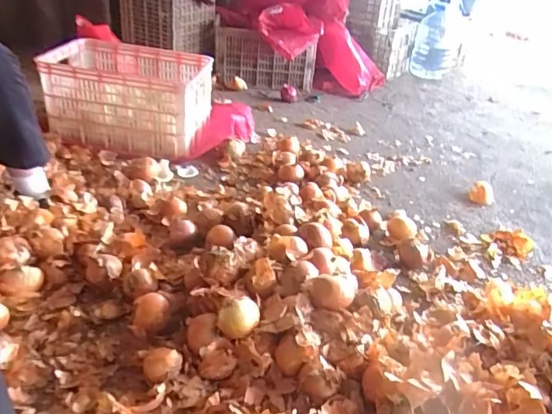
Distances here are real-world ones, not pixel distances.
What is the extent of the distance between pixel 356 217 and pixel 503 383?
536 millimetres

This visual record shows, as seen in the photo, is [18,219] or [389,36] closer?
[18,219]

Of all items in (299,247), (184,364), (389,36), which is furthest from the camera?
(389,36)

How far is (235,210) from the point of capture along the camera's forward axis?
1194 millimetres

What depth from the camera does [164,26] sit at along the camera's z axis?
1582 millimetres

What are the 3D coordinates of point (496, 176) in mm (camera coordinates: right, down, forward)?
(713, -100, 1482)

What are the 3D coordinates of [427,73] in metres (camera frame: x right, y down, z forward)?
(0.649, -0.571, 1.991)

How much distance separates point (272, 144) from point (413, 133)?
1.706 feet

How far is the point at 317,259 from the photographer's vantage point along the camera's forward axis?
1.01 metres

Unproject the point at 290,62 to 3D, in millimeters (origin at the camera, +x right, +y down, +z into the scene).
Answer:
(57, -545, 1794)

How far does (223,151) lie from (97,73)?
0.39m

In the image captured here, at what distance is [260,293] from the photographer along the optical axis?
3.114 feet

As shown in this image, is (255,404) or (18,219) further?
(18,219)

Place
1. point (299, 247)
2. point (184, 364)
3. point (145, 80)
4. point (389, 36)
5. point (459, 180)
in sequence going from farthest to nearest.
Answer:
1. point (389, 36)
2. point (459, 180)
3. point (145, 80)
4. point (299, 247)
5. point (184, 364)

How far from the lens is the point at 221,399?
2.695 ft

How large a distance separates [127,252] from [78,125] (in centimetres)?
49.7

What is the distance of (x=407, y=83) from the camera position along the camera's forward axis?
191.2cm

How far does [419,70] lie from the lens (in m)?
2.04

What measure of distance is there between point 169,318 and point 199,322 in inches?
3.56

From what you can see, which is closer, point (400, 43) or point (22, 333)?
point (22, 333)

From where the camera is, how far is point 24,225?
1.06 meters

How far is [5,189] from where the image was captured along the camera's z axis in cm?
117.6

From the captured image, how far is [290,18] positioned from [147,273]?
1.03 m
